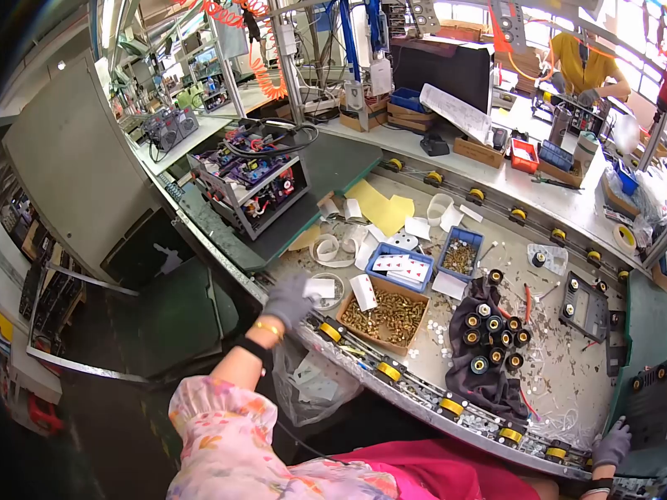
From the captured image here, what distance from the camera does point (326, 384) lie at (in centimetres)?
56.6

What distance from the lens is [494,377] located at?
1.333 feet

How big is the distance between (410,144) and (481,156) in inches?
9.70

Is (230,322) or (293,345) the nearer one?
(293,345)

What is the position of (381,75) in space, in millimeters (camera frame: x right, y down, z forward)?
(126, -507, 609)

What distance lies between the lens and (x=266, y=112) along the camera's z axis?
100.52 inches

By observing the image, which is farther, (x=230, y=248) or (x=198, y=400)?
(x=230, y=248)

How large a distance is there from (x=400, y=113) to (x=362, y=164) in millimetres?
270

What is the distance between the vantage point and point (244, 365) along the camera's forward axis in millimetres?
324

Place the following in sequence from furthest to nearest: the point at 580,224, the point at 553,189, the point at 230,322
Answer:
the point at 230,322 > the point at 553,189 > the point at 580,224

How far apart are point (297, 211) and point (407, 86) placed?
649mm

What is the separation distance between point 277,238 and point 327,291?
0.604ft

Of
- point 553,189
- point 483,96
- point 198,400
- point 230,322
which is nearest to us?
point 198,400

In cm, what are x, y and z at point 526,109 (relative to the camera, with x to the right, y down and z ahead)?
(108.2, -81.3, 99.0)

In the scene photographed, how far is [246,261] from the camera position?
60.8cm

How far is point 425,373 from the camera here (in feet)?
1.502

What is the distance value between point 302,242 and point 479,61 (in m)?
0.861

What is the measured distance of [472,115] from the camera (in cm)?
74.7

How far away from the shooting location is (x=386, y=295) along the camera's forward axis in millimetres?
575

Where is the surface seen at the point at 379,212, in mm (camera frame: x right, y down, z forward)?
(138, -114, 753)

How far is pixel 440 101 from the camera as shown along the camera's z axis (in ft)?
2.436

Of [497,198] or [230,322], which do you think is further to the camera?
[230,322]

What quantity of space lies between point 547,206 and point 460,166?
0.312m
